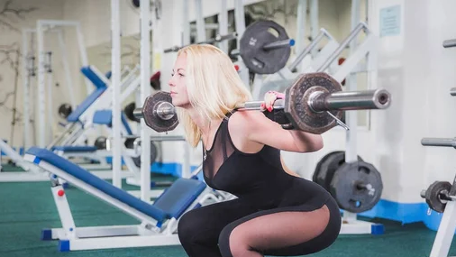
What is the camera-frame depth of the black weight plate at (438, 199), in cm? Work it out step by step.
Opposite edges: (438, 180), (438, 213)
Physical span parallel to the image plane ~ 15.7 cm
Span in the image = 213 - 180 = 33 px
Focal length ~ 680 px
Depth = focal length * physical span / span in the image = 680 * 15.7 / 33 = 323.5 cm
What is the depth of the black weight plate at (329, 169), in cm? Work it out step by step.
Opposite edges: (343, 150), (323, 187)
Physical span parallel to the image plane ~ 28.0 cm
Span in the image = sqrt((343 - 323)**2 + (187 - 150)**2) = 42 px
Depth = focal length * physical span / span in the image = 680 * 28.0 / 42 = 453.3 cm
